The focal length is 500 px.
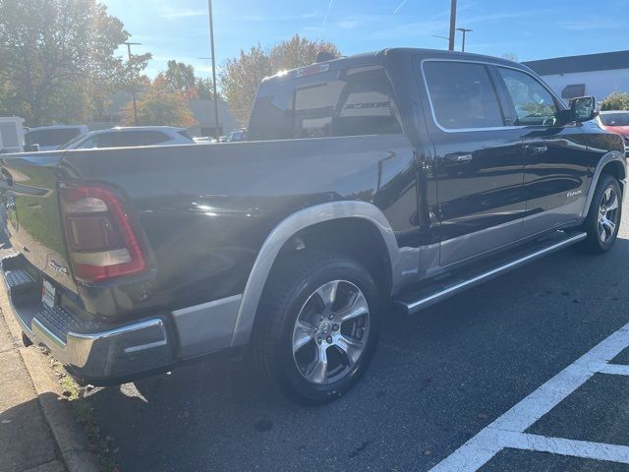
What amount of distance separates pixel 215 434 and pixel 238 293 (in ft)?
2.99

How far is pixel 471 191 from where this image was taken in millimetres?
3541

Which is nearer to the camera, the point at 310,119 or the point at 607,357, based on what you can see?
the point at 607,357

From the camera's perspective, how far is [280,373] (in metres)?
2.70

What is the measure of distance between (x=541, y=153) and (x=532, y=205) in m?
0.43

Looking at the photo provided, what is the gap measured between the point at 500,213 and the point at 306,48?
4121cm

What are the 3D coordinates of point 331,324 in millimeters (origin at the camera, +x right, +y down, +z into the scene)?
(101, 518, 2947)

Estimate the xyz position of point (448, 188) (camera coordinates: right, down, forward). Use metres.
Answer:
(0.90, -0.32, 3.38)

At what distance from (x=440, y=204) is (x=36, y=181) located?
2.36 m

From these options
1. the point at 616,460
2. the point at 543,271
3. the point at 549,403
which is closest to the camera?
the point at 616,460

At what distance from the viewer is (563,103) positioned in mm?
4875

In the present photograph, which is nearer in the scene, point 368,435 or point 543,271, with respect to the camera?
point 368,435

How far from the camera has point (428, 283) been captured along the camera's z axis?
3680mm

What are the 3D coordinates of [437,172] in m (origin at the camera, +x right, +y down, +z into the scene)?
(0.81, -0.42, 3.30)

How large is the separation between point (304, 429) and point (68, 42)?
33088 millimetres

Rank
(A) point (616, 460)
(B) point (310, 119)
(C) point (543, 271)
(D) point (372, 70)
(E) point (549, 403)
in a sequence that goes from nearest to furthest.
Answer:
(A) point (616, 460) < (E) point (549, 403) < (D) point (372, 70) < (B) point (310, 119) < (C) point (543, 271)

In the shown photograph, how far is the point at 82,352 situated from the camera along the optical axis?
6.99ft

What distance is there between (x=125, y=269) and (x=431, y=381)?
204 centimetres

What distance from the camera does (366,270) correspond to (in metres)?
3.04

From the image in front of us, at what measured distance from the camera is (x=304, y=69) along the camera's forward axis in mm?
4254

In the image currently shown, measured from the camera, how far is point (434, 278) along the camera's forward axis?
142 inches

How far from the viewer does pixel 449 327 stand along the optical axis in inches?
156
